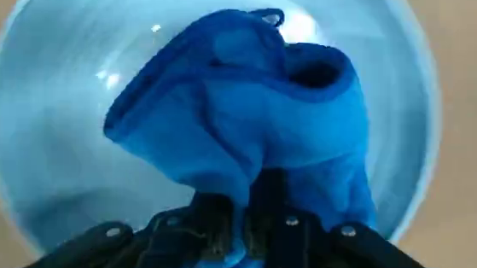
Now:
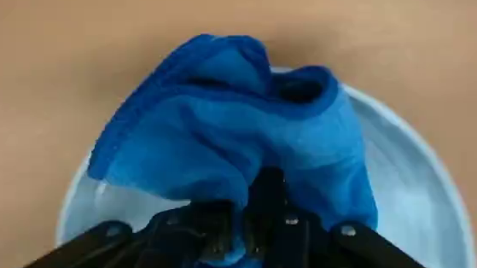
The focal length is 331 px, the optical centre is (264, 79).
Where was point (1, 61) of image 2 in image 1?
out of view
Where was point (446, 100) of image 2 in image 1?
out of view
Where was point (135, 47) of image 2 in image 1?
out of view
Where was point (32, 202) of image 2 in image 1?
out of view
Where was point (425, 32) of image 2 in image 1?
out of view
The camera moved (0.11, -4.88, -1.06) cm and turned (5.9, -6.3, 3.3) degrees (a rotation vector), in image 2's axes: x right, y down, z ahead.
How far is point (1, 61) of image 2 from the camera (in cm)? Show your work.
In image 1: out of view, so can't triangulate
Depth ≈ 17.7 cm
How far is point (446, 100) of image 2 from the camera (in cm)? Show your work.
In image 1: out of view, so can't triangulate
Depth ≈ 16.9 cm
